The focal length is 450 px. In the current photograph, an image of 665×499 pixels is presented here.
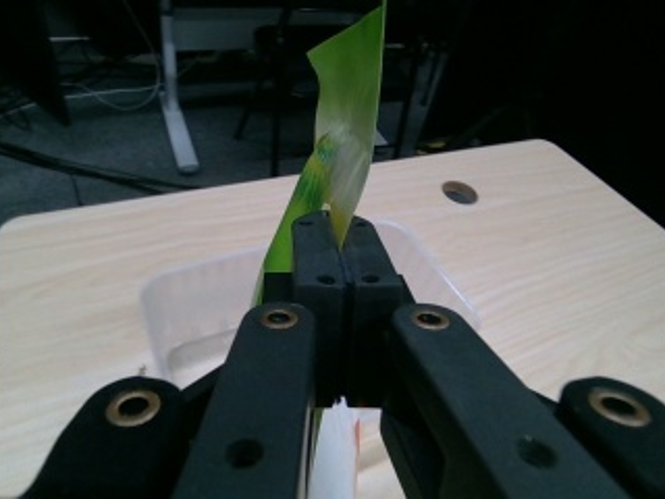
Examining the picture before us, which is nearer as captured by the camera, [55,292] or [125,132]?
[55,292]

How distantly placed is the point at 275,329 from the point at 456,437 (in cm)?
3.1

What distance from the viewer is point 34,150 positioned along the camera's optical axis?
144.4cm

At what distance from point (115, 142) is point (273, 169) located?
62.2 cm

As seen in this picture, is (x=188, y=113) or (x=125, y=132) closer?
(x=125, y=132)

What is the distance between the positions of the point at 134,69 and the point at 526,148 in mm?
1764

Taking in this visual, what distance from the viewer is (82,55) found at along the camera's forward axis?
187.2cm

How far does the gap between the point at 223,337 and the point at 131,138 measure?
4.649ft

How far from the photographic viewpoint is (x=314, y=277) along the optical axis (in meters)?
0.09

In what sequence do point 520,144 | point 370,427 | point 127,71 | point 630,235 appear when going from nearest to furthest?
point 370,427 → point 630,235 → point 520,144 → point 127,71

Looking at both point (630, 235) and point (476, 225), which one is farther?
point (630, 235)

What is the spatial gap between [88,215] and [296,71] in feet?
2.83

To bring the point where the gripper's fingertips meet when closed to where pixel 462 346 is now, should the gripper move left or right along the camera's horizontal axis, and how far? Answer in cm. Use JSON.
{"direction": "right", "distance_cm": 1.9}

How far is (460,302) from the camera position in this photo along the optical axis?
36.9 centimetres

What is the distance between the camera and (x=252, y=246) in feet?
1.60

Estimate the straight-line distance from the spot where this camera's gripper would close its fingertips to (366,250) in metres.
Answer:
0.02

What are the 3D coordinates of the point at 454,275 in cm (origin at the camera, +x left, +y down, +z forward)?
(-13.3, 2.9, 51.2)

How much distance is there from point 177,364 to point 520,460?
0.37 meters

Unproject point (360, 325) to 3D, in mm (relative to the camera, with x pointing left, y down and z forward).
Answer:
(-5, 14, 86)

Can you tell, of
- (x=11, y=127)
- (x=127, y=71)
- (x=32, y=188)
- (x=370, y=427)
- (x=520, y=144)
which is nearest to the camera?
(x=370, y=427)

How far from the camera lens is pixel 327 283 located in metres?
0.09

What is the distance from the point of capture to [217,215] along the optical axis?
0.51m

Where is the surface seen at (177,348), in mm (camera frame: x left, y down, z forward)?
(136, 86, 385)

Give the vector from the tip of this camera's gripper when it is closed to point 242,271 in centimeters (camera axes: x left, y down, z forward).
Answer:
(7.6, 1.0, 25.5)

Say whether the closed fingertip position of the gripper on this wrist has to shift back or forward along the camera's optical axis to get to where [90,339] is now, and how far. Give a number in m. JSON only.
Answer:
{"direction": "forward", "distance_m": 0.263}

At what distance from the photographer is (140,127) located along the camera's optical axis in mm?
1630

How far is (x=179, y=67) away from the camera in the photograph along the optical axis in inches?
74.97
